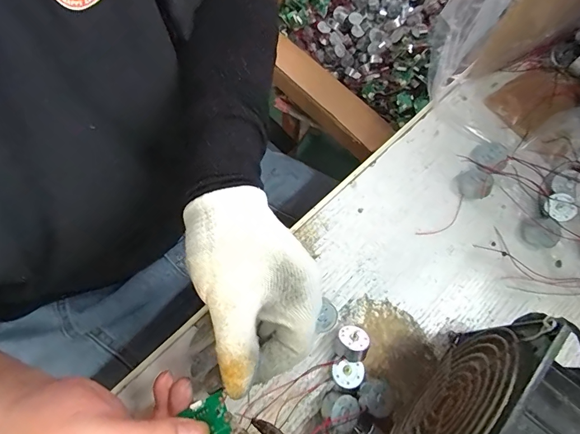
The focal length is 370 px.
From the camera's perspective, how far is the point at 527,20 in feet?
0.955

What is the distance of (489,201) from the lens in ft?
1.051

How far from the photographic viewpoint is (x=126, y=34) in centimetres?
24.4

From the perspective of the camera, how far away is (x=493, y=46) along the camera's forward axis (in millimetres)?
328

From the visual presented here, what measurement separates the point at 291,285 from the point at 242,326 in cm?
3.6

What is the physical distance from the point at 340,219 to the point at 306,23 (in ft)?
1.481

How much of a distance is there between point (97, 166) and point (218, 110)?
0.115 m

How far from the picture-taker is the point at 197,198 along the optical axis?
0.720ft

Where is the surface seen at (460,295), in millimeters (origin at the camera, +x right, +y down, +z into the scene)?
(137, 63, 294)

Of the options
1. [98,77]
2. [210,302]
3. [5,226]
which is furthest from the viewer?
[5,226]

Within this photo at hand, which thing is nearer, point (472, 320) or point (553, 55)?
point (472, 320)

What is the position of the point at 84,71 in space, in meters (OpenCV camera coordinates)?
(-0.134, -0.095, 0.238)

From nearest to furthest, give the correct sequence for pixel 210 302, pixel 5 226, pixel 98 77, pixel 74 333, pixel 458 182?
pixel 210 302 < pixel 98 77 < pixel 5 226 < pixel 458 182 < pixel 74 333

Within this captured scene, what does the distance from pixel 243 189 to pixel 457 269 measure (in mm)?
193

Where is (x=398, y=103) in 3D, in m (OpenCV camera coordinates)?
(0.159, -0.166, 0.535)

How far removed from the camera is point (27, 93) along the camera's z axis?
0.719 feet

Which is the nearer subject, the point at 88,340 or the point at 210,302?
the point at 210,302

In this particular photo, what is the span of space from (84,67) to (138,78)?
41 millimetres

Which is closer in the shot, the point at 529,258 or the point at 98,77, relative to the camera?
the point at 98,77

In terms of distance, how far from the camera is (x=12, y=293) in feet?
1.079

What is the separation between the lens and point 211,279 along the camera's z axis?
20.6 centimetres

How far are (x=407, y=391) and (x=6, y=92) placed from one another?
0.325 meters

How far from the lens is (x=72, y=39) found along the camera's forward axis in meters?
0.221
